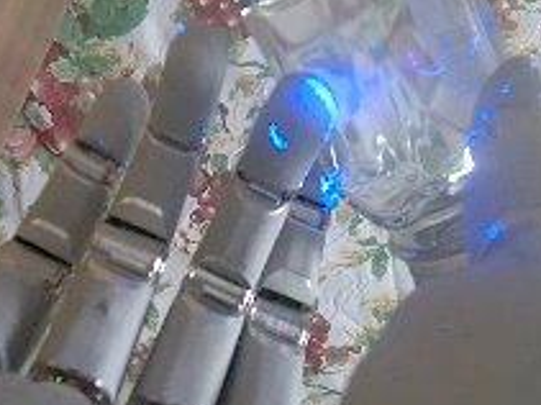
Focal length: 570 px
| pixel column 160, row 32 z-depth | 59cm |
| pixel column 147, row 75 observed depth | 61cm |
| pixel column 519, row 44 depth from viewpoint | 60cm |
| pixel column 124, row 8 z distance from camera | 58cm |
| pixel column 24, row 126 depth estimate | 63cm |
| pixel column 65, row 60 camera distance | 60cm |
